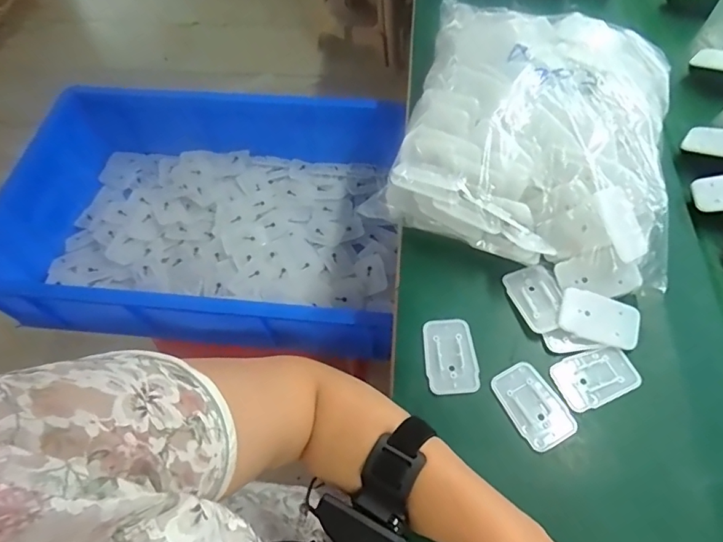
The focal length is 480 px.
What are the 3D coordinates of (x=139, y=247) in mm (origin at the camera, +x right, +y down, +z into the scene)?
(-336, -36, 723)

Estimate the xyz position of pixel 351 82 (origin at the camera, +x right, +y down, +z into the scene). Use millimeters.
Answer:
(-34, -637, 1612)

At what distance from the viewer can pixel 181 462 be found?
0.722 feet

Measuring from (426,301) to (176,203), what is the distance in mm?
487

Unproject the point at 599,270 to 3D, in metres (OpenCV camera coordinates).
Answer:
(0.215, 0.000, 0.432)

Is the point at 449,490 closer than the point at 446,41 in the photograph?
Yes

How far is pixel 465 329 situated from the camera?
440mm

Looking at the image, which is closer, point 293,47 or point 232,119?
point 232,119

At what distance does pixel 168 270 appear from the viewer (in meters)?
0.712

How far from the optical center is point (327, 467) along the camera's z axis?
0.332 metres

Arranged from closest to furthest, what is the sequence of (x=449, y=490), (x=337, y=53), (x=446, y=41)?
(x=449, y=490)
(x=446, y=41)
(x=337, y=53)

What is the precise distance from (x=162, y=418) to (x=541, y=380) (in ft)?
1.034

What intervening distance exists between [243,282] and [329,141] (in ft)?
0.973

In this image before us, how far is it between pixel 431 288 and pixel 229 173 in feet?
1.550

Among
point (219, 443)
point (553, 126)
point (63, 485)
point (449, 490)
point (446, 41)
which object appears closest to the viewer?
point (63, 485)

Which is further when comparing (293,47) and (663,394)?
(293,47)

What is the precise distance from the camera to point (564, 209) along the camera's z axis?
448 millimetres

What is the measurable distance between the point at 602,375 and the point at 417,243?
209 millimetres

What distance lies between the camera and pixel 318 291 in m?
0.688

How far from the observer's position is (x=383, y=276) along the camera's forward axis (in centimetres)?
72.5

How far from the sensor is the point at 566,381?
41.1 cm

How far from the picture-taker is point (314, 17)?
1601mm

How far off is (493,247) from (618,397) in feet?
0.549
